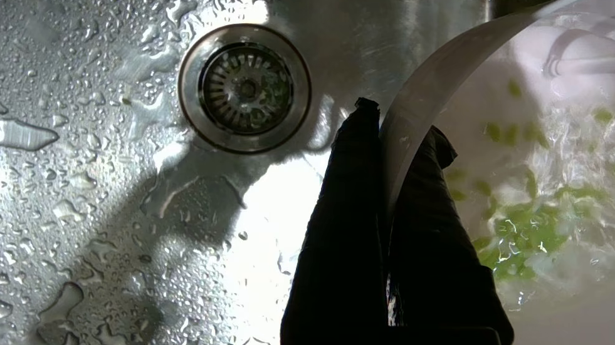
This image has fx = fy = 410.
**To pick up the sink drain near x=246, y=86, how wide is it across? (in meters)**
0.115 meters

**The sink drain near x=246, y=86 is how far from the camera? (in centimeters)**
37.0 centimeters

